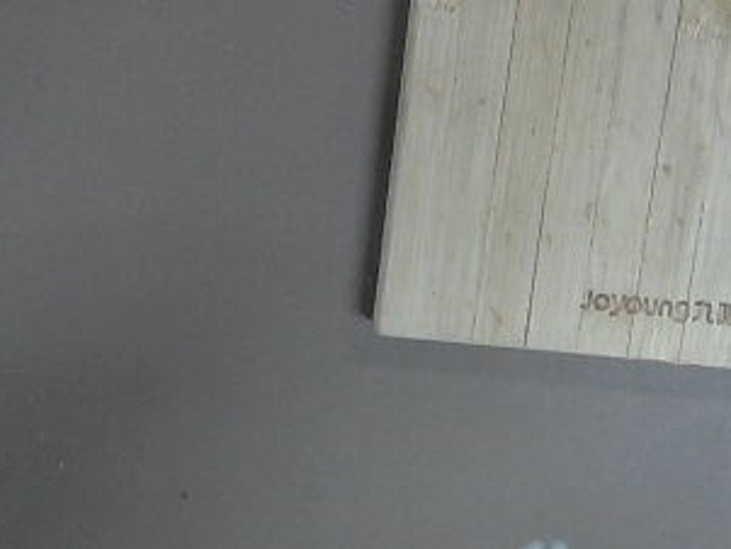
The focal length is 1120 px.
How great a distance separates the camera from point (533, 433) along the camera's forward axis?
50.1cm

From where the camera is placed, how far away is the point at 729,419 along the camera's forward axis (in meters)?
0.503

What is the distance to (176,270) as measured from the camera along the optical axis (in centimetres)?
47.8

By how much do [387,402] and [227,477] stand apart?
0.076 meters

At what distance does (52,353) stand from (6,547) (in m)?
0.088

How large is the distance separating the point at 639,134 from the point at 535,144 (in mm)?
44

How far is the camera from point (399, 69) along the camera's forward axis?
1.514 feet

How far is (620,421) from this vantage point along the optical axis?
501 mm

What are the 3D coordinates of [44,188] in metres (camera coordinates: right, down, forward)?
(-0.131, -0.036, 0.468)

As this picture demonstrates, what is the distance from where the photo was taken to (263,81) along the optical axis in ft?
1.511

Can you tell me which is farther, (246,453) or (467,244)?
(246,453)

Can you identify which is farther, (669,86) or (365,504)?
(365,504)

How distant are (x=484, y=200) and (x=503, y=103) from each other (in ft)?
0.134

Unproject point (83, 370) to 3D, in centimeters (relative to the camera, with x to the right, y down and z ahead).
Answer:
(-11.7, 3.9, 48.6)

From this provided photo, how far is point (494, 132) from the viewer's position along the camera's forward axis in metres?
0.453

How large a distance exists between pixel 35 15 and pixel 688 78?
10.49 inches

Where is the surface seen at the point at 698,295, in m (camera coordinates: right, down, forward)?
(0.141, 0.009, 0.473)

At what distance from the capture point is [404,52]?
1.508ft

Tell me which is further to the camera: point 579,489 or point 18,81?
point 579,489

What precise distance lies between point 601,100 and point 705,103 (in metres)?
0.044

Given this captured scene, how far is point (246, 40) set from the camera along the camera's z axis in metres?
0.456
